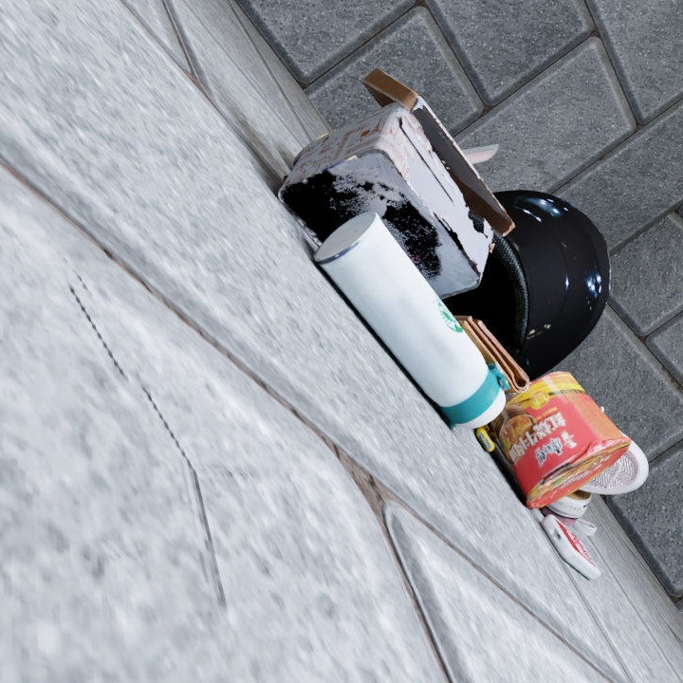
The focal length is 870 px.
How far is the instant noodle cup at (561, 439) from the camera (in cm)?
98.8
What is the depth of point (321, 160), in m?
1.067
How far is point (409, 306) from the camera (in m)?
0.756
